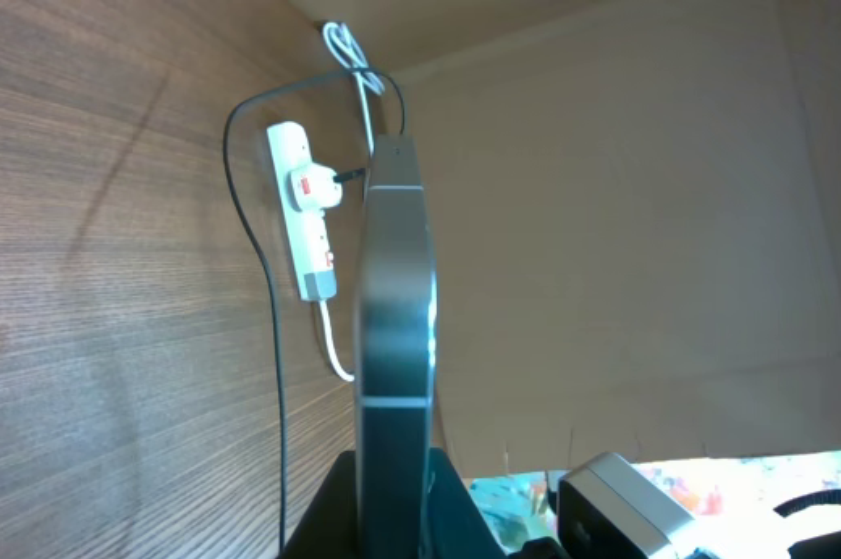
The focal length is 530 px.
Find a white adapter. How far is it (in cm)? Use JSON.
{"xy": [311, 191], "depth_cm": 56.2}
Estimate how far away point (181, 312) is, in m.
0.422
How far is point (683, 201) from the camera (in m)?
0.848
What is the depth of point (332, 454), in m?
0.603
